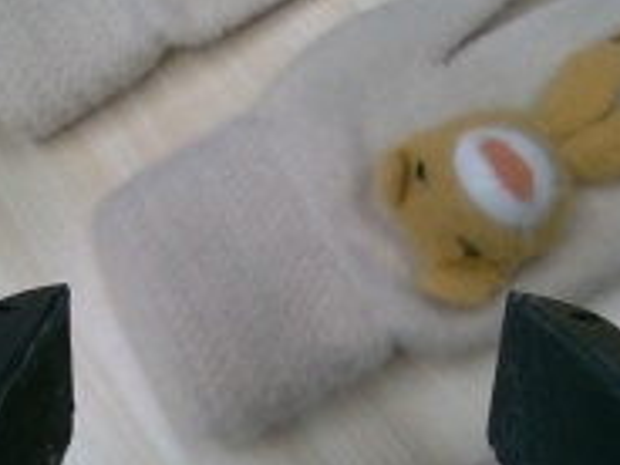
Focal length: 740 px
Query: What distance separates point (136,409) from the camera, in centimeters?
Result: 18.0 centimeters
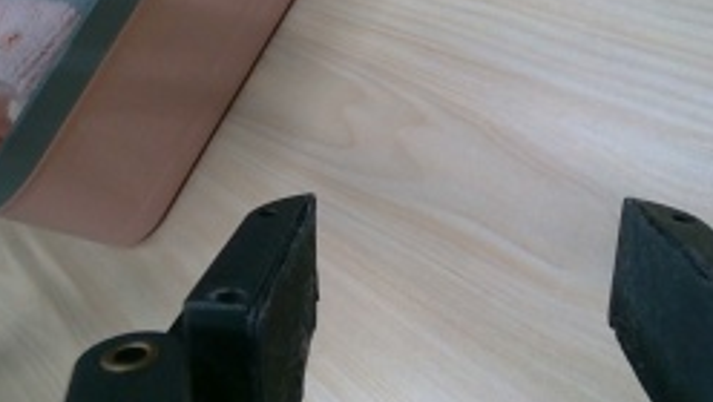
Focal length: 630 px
Query: What distance separates point (110,70) from the camera, in centimeters?
Result: 27.9 centimeters
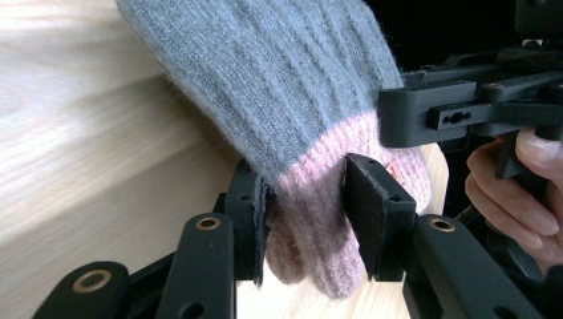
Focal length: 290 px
Query: What distance separates point (373,145) from the camera, in centimeters?
Result: 12.0 centimeters
